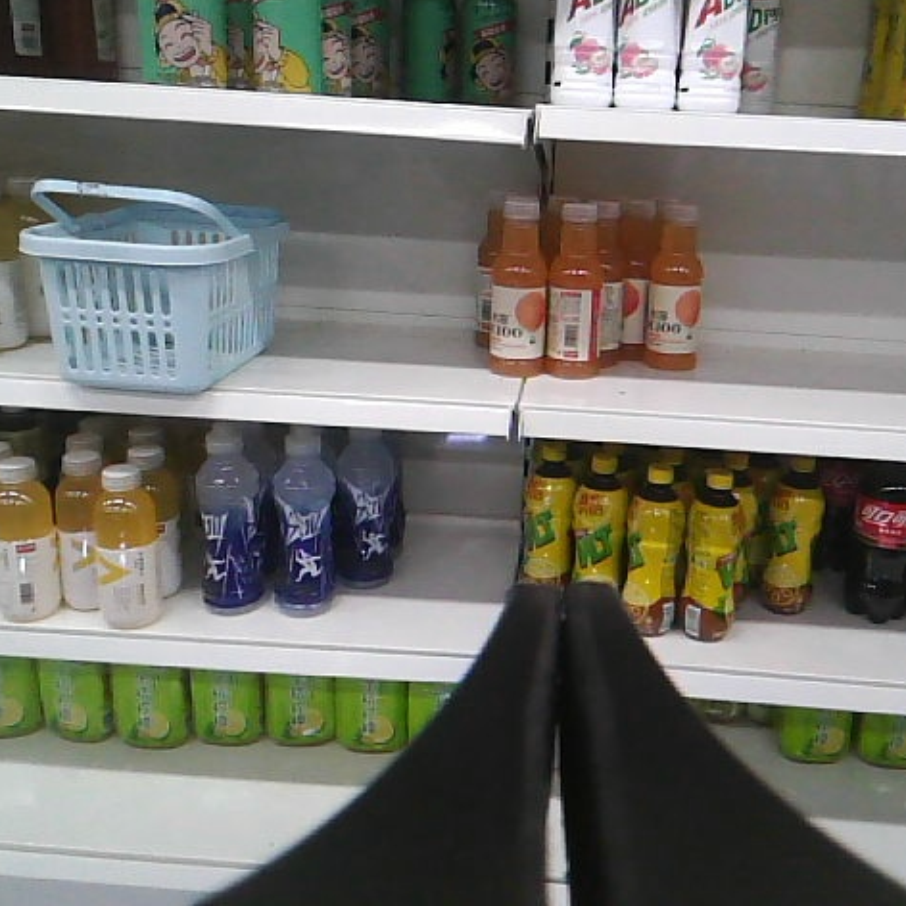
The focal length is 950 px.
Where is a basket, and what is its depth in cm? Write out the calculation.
Location: (144, 292)
Opposite edges: (41, 280), (272, 301)
Apparent size = √((272 − 41)² + (301 − 280)²) = 232 px
Actual size ≈ 24.3 cm
Depth = focal length × actual size / apparent size = 950 × 24.3 / 232 = 99.5 cm
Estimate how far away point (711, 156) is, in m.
1.23
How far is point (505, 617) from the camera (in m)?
0.10
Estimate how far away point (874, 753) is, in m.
1.29
